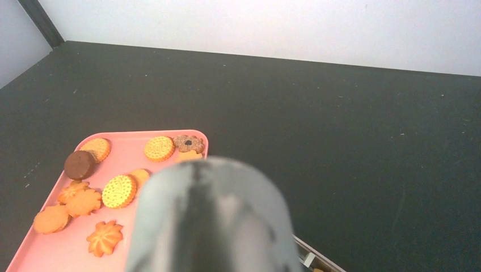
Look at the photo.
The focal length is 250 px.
The width across the dark brown cookie seen at 79,166 works out to 46 millimetres.
Looking at the pink tray and the dark brown cookie seen at 79,166, what sits nearer the lens is the pink tray.
The 3D distance between the pink tray seen at 54,252 and the orange cookie seen at 105,237 comes to 68 millimetres.
